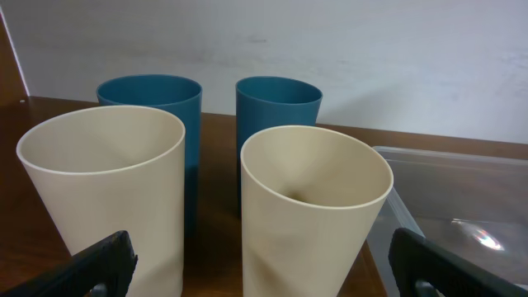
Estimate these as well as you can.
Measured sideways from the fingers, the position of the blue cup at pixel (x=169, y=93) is 10 centimeters to the left.
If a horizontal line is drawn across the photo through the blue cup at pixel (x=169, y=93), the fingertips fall below it.
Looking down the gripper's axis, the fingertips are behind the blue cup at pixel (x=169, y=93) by 21 centimeters.
